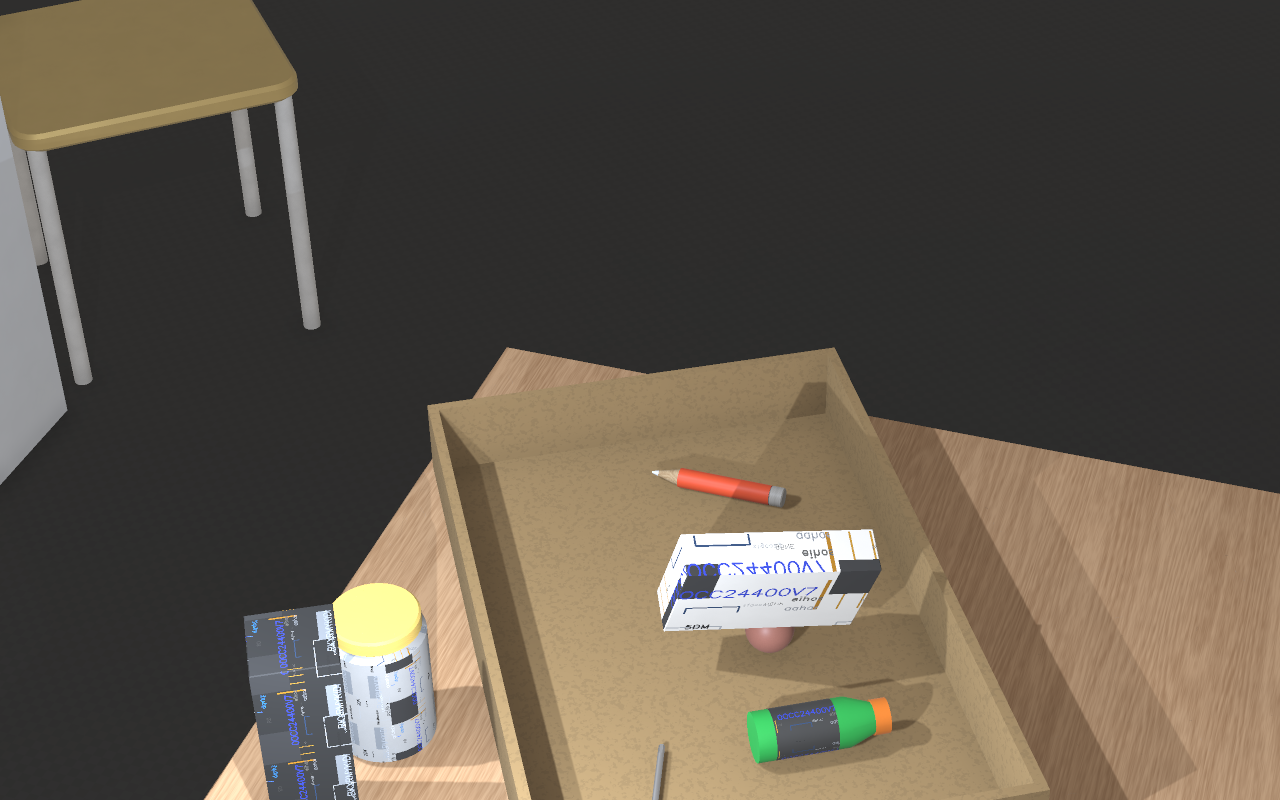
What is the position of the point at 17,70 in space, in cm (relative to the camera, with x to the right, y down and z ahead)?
(-96.6, -51.1, 353.0)

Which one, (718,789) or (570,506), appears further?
(570,506)

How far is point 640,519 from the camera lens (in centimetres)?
212.6

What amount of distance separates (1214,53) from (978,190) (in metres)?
0.716

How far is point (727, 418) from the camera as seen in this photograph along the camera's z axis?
2.228 metres

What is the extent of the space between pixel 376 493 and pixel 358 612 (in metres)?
1.585

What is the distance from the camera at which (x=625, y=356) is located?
3.678 metres

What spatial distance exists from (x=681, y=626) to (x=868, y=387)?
1.721 metres

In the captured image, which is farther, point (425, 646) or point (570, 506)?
point (570, 506)

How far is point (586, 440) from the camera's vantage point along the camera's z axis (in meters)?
2.207

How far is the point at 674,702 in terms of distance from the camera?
1.931 meters

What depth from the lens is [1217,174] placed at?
4090 mm

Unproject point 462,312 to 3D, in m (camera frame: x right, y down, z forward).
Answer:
(-0.296, -0.146, 3.787)

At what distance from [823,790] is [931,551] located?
246mm

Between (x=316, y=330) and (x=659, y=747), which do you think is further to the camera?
(x=316, y=330)

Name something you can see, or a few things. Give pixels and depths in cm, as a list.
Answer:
- box (300, 704): 171.4 cm
- marker (725, 486): 213.8 cm

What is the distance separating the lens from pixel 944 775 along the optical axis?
1858 mm

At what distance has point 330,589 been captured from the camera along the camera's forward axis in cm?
323.9
